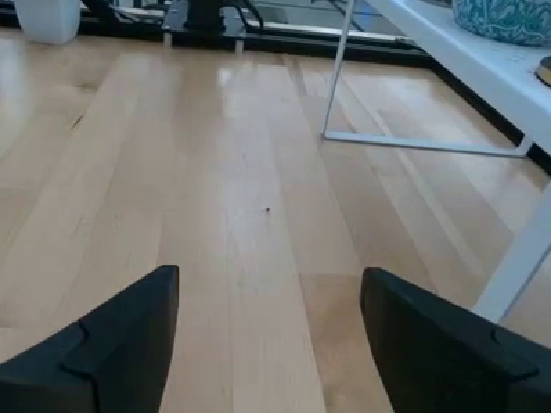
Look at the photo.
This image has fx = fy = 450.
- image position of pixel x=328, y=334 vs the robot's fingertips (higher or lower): lower
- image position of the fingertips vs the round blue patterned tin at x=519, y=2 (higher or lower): lower
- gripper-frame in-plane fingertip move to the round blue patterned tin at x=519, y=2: 12.7 cm right; 7.4 cm up
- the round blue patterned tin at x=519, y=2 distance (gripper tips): 20.3 cm
